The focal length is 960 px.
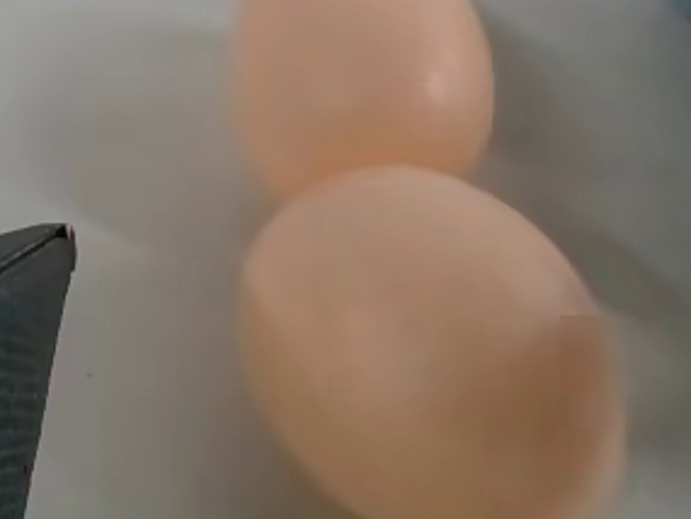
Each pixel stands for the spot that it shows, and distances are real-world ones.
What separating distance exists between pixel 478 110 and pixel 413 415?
5.6 cm

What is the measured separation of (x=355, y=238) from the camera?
11.0 centimetres

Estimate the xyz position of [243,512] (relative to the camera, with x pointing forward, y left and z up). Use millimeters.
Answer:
(118, 12, -31)

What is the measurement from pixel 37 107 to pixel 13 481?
0.09m

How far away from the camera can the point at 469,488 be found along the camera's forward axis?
10.2cm

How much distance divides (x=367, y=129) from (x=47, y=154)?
2.23 inches

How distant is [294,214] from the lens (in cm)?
11.6

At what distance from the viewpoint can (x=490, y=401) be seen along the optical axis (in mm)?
101

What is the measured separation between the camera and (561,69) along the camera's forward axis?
18.9cm

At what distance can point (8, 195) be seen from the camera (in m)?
0.15

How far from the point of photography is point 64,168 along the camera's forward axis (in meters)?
0.15

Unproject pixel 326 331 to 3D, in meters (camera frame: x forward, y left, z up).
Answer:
(0.106, 0.002, -0.008)

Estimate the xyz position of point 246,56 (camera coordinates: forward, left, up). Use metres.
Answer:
(0.142, 0.015, 0.030)

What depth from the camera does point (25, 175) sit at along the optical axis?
0.499ft

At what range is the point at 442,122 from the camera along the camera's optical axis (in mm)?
135
